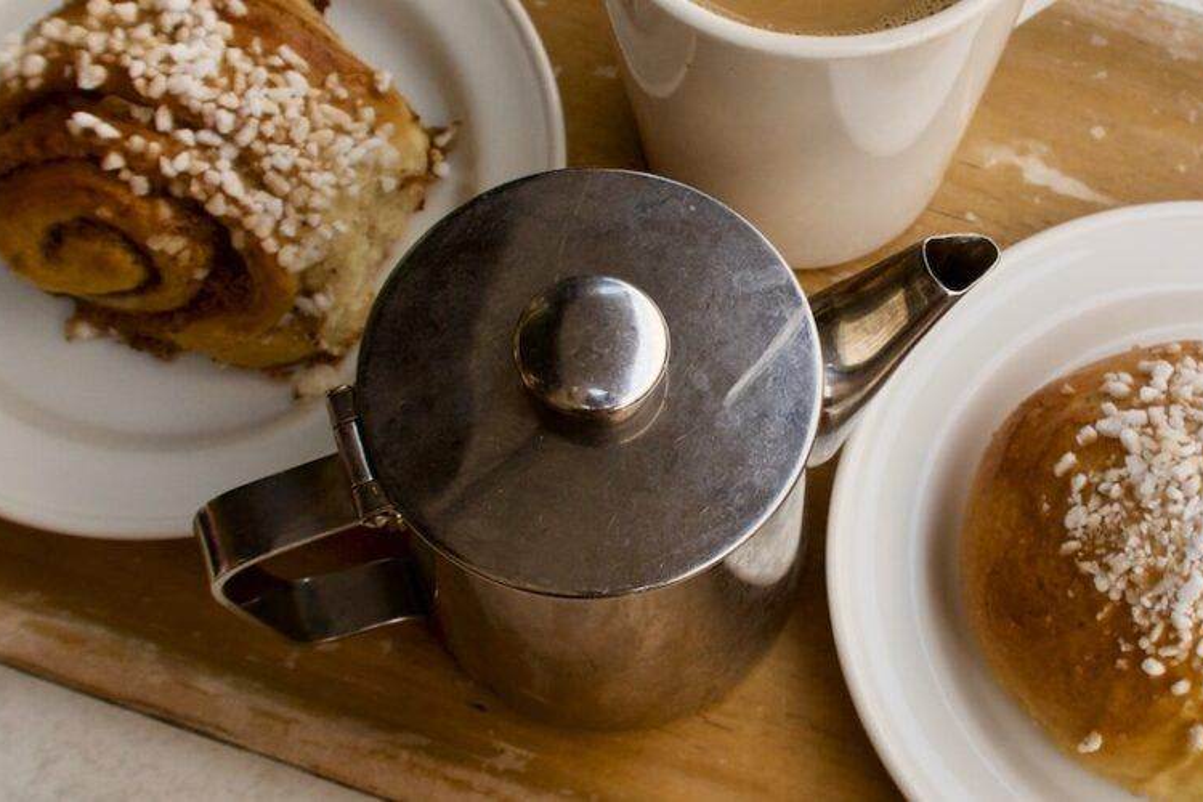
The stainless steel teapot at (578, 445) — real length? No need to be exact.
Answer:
The longest measurement of the stainless steel teapot at (578, 445) is around 159 mm.
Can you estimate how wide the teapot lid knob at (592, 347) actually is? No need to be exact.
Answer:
The width across the teapot lid knob at (592, 347) works out to 26 mm.
